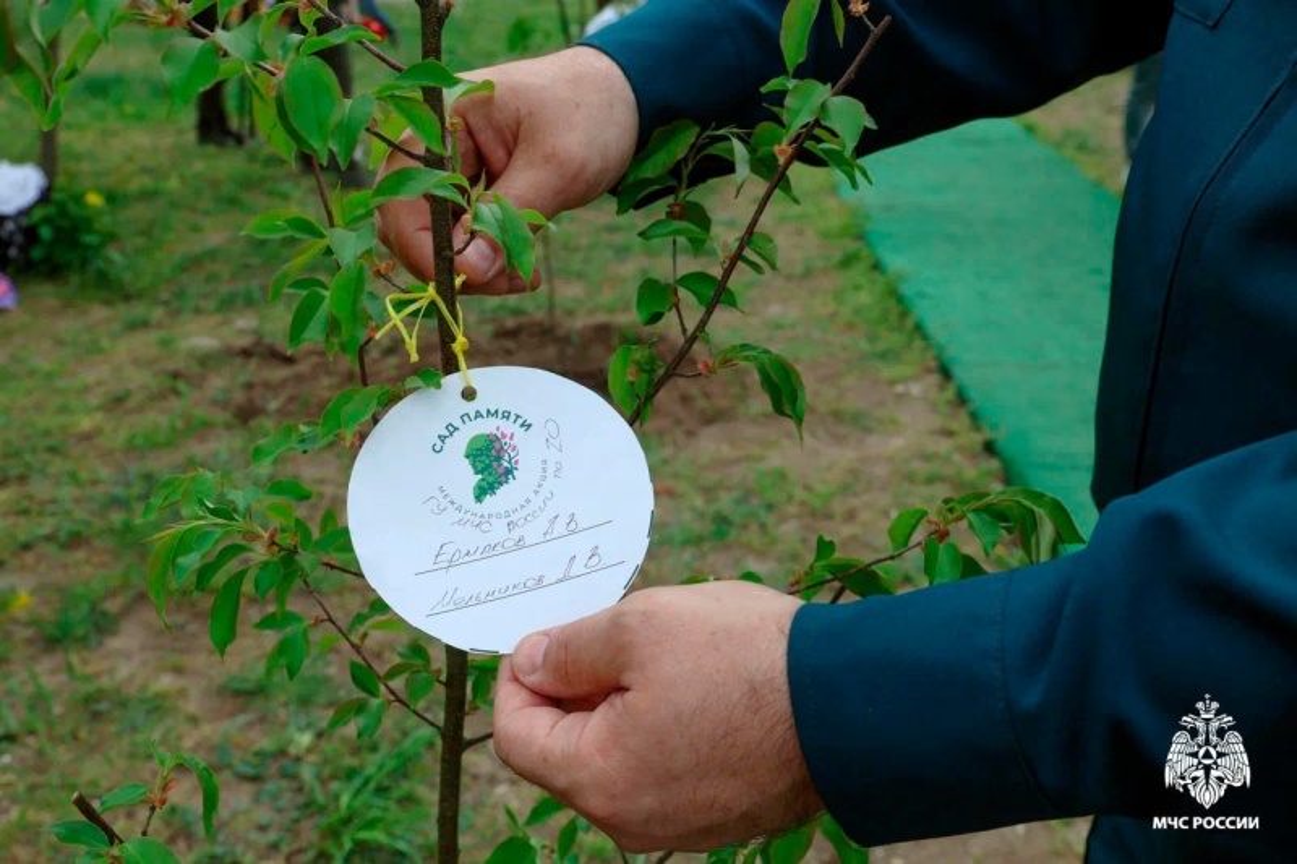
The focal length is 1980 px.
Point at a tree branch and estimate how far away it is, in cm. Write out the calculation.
Position in the image: (751, 229)
Edges: (634, 423), (884, 18)
Apparent span = sqrt((884 - 634)^2 + (423 - 18)^2) = 476 px
True span: about 26.3 cm
Depth = focal length * true span / apparent span = 1980 * 26.3 / 476 = 109.4 cm
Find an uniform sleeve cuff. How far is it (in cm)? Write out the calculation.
Position in the image: (911, 714)
Edges: (869, 600), (954, 834)
Apparent span = sqrt((954 - 869)^2 + (834 - 600)^2) = 249 px
True span: about 11.4 cm
Depth = focal length * true span / apparent span = 1980 * 11.4 / 249 = 90.7 cm
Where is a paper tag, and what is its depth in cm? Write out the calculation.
Position in the image: (500, 506)
Edges: (354, 535), (649, 480)
Apparent span = sqrt((649 - 354)^2 + (535 - 480)^2) = 300 px
True span: about 15.1 cm
Depth = focal length * true span / apparent span = 1980 * 15.1 / 300 = 99.7 cm
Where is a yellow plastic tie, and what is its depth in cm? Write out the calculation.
Position in the image: (419, 316)
Edges: (388, 295), (467, 352)
Apparent span = sqrt((467 - 388)^2 + (352 - 295)^2) = 97 px
True span: about 4.9 cm
Depth = focal length * true span / apparent span = 1980 * 4.9 / 97 = 100.0 cm
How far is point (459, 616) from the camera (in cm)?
98.6
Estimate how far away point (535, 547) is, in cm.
99.2
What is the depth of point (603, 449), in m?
1.012
